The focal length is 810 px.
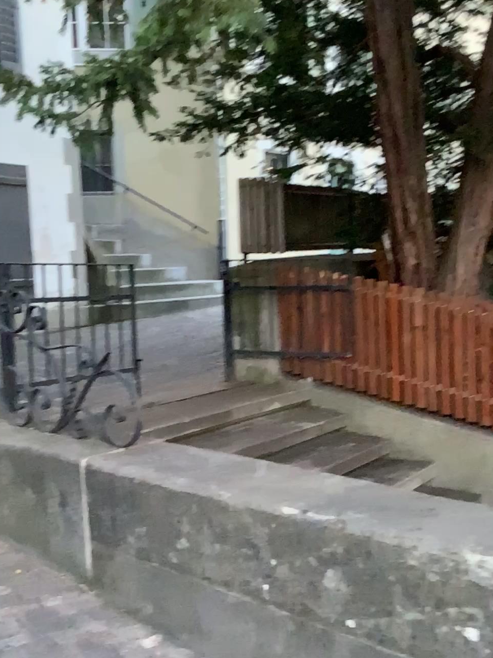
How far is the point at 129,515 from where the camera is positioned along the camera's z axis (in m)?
3.09

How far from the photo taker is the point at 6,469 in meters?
3.68

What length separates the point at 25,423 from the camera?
3.84m

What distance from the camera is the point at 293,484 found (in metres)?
2.74

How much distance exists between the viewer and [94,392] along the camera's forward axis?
11.7 ft

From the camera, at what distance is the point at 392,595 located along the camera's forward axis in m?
2.25

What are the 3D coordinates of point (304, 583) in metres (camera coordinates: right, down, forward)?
(0.18, 0.79, 2.48)

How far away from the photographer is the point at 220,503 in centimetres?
271

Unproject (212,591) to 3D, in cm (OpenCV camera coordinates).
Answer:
(-12, 91, 278)

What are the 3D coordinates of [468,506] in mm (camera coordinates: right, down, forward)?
(667, 534, 2402)

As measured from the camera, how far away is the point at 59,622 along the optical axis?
3.01 meters

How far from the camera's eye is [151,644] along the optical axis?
2.86 meters
